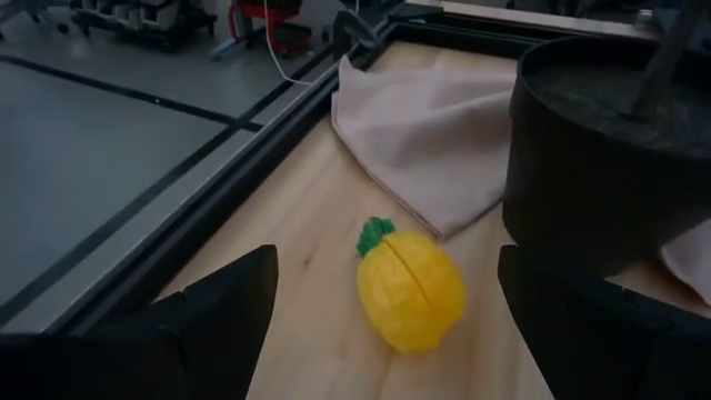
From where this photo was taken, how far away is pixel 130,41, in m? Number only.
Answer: 2.580
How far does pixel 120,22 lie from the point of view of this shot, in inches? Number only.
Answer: 95.8
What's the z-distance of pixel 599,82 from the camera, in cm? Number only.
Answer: 18.9
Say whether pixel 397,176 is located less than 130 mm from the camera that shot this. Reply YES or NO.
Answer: NO
